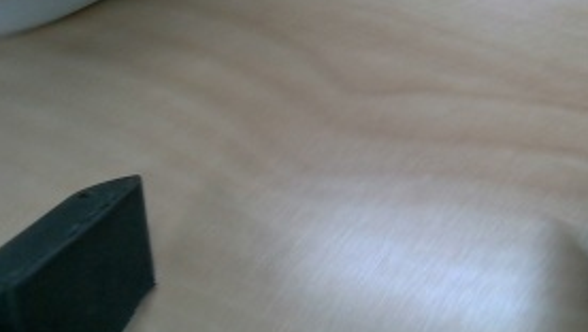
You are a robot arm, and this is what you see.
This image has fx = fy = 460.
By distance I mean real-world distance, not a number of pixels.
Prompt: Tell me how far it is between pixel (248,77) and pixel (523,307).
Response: 8.3 centimeters

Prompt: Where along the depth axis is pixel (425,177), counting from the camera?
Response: 10.4 centimeters

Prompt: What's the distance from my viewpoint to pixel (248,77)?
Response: 12.0 centimeters

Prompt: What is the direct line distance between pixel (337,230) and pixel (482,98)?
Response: 5.0 centimeters

